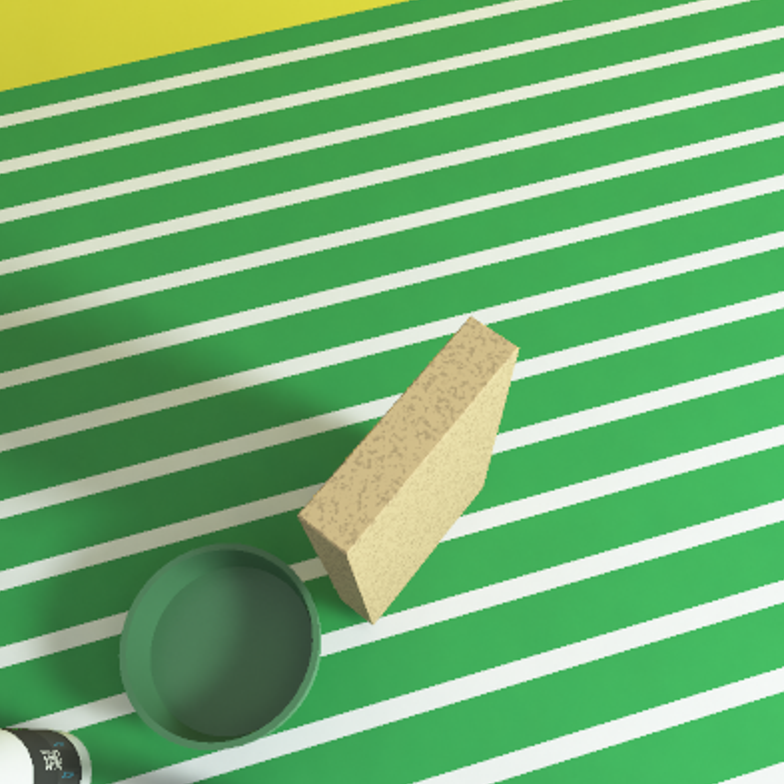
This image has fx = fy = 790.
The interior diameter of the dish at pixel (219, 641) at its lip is 10.9cm.
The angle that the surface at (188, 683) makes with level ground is 0°.
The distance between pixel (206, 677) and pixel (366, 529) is 23.0cm.
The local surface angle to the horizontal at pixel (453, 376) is 0°.
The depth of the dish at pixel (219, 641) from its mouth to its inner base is 3.4cm.
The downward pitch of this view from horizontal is 66°.
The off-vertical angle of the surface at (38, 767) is 0°.
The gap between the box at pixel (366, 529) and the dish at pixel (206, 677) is 1.5cm.
